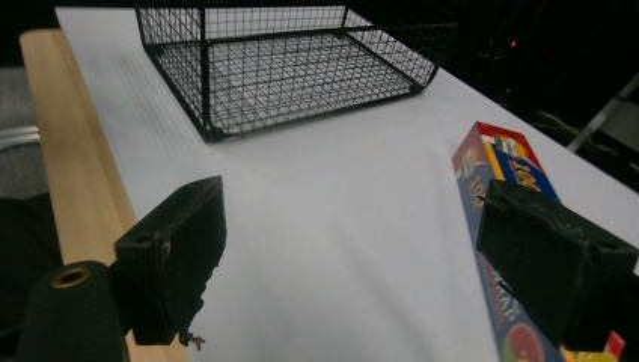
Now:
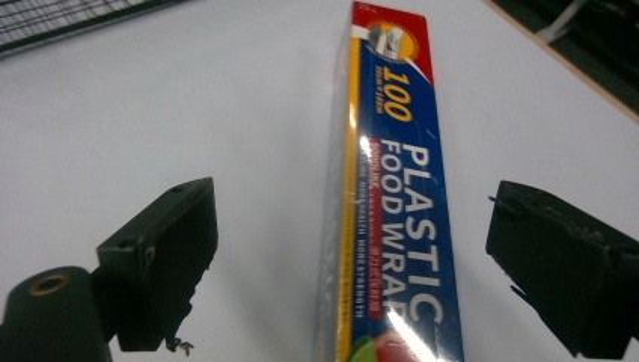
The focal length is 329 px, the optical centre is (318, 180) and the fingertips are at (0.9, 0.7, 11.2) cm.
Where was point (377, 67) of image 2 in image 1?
[508, 160]
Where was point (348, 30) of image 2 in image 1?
[477, 138]
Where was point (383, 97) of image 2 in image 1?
[519, 177]
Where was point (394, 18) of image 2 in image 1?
[505, 133]
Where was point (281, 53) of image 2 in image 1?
[414, 151]
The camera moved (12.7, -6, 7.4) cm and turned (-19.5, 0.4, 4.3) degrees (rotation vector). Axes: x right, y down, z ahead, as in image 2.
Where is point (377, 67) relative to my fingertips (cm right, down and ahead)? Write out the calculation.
Match in image 1: (508, 160)
Lens distortion: small
Without the rotation = (508, 160) rotated by (19.5, -0.4, -4.3) degrees = (516, 25)
Parallax in x = 516 - 377 = 139 px
Pixels from centre = 516 - 318 = 198 px
Depth = (focal length × move right - pixels from centre × move ahead) / parallax = (329 × 12.7 - 198 × 7.4) / 139 = (4178.3 - 1465.2) / 139 = 2713.1 / 139 = 19.5 cm
Right of the camera = (x - centre x) × depth / focal length = (377 - 318) × 19.5 / 329 = 3.5 cm
Down from the camera = (y - centre y) × depth / focal length = (67 - 180) × 19.5 / 329 = -6.7 cm
Offset = (right, down, depth) - fingertips = (3.5, -6.7, 19.5) - (0.9, 0.7, 11.2) = (2.6, -7.4, 8.3) cm
Between the fingers? no
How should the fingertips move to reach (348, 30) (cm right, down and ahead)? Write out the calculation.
Match in image 1: (477, 138)
Lens distortion: small
Without the rotation = (477, 138) rotated by (19.5, -0.4, -4.3) degrees = (484, 1)
Parallax in x = 484 - 348 = 136 px
Pixels from centre = 484 - 318 = 166 px
Depth = (focal length × move right - pixels from centre × move ahead) / parallax = (329 × 12.7 - 166 × 7.4) / 136 = (4178.3 - 1228.4) / 136 = 2949.9 / 136 = 21.7 cm
Right of the camera = (x - centre x) × depth / focal length = (348 - 318) × 21.7 / 329 = 2.0 cm
Down from the camera = (y - centre y) × depth / focal length = (30 - 180) × 21.7 / 329 = -9.9 cm
Offset = (right, down, depth) - fingertips = (2.0, -9.9, 21.7) - (0.9, 0.7, 11.2) = (1.1, -10.6, 10.5) cm
Between the fingers? no
